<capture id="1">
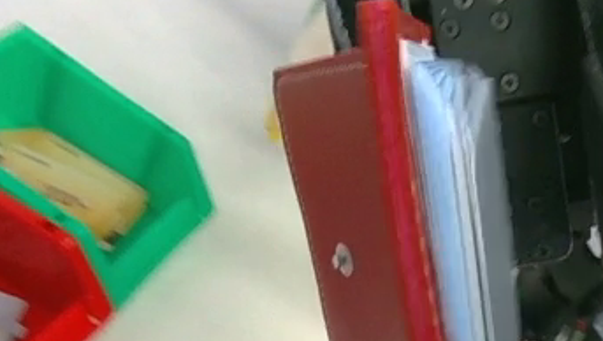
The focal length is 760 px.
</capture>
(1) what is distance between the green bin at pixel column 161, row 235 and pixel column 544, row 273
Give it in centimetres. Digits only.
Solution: 32.4
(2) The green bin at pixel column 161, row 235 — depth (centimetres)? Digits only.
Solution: 58.7
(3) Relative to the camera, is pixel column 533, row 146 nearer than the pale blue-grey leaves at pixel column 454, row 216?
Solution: no
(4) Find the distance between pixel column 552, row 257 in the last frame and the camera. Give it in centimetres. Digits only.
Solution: 22.4
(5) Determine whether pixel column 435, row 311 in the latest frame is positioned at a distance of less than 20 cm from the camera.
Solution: yes
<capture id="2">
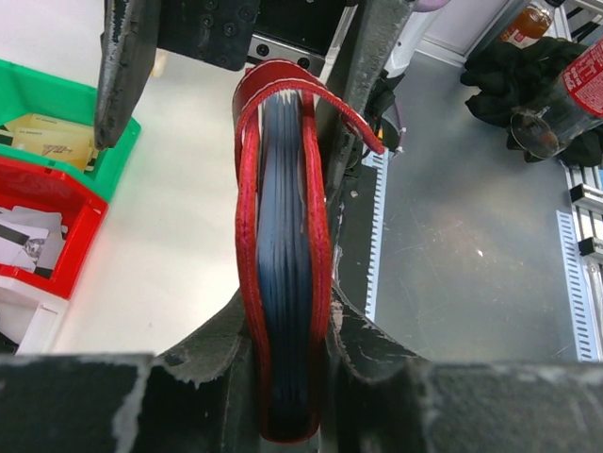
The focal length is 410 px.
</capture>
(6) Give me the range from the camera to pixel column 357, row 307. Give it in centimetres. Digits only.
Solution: 54.6
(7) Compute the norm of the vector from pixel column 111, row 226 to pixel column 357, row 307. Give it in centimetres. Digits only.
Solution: 33.2
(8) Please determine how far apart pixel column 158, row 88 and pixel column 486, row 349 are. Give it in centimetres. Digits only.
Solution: 60.7
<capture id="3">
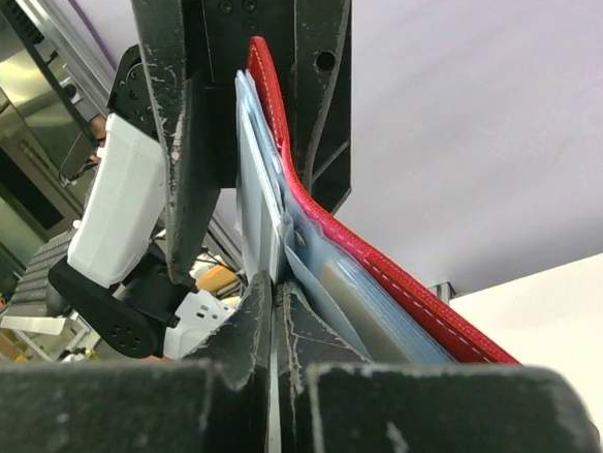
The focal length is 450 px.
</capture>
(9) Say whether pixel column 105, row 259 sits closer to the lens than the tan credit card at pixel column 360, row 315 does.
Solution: no
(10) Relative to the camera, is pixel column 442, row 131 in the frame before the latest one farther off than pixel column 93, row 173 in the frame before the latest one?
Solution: yes
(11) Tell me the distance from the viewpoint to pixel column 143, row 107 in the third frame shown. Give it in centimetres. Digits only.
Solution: 29.3
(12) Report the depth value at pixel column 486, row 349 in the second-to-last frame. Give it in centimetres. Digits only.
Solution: 57.8
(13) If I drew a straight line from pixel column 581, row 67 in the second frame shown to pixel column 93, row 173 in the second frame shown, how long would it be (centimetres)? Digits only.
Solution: 71.7
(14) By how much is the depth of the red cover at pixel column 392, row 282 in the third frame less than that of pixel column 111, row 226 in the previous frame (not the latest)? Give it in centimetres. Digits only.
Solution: 38.9
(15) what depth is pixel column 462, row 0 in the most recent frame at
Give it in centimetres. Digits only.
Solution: 52.2
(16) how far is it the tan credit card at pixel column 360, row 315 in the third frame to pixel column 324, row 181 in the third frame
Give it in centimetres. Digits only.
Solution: 10.6
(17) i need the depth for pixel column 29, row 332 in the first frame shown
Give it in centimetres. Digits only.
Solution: 53.7
